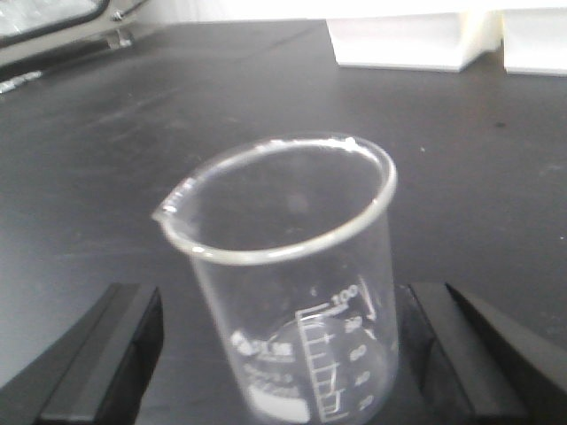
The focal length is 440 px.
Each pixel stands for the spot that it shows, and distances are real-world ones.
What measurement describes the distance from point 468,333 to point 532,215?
0.528ft

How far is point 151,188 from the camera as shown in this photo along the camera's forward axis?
33.5 centimetres

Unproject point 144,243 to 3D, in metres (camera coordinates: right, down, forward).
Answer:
(-0.085, 0.028, 0.272)

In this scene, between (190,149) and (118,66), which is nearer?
(190,149)

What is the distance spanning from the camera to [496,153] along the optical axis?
0.906 feet

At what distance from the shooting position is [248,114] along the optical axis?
0.429 m

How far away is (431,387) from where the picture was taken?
0.088 metres

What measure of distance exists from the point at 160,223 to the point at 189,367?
0.116 m

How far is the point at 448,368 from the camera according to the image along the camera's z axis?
0.080 metres

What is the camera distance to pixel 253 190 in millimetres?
160

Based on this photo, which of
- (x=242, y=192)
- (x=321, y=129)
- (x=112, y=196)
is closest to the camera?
(x=242, y=192)

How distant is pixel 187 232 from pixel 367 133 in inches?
9.25

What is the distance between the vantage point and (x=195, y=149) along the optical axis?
0.384m

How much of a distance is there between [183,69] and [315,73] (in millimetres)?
233

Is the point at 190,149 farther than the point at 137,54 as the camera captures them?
No

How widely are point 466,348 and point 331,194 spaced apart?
82 millimetres

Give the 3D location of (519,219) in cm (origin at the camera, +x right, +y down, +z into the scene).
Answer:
(11.9, 1.1, 22.1)

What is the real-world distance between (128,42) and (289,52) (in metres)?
0.416

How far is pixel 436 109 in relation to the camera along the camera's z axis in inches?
13.59

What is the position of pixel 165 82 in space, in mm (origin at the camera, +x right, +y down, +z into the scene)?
(-157, -155, 590)

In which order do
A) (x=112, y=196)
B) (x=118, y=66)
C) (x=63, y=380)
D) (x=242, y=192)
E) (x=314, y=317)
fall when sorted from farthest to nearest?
(x=118, y=66)
(x=112, y=196)
(x=242, y=192)
(x=314, y=317)
(x=63, y=380)

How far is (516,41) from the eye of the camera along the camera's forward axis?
1.080 feet

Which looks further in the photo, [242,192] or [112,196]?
[112,196]
